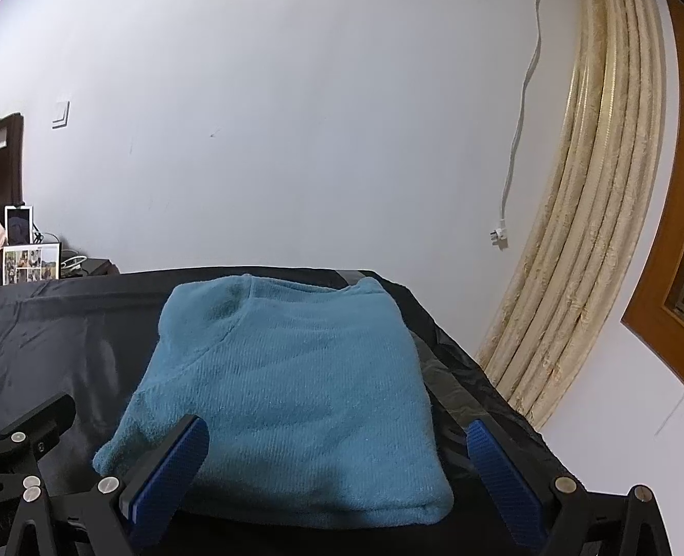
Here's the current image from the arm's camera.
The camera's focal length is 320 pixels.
I want to know how far the folded blue fleece garment near [297, 401] is from the camera. Measure in cm. No need to be exact. Answer in JSON.

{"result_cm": 20}

Tell me the distance from the viewpoint to the curtain near [580, 221]. Measure in cm. No need to be exact. Answer in JSON.

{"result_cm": 72}

Estimate how far from the lens pixel [583, 290] is. Measure in cm. No need to be exact. Answer in JSON.

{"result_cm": 71}

the camera and pixel [369, 485] more than 8cm apart? Answer in JSON.

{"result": true}

How far is pixel [335, 383] from where the picture was taken in cm? No need to be exact. Answer in JSON.

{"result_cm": 22}

Please determine how far apart pixel [583, 290] and the curtain near [580, 221] are. Measure in cm. No need to be exact. Answer in JSON.

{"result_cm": 20}

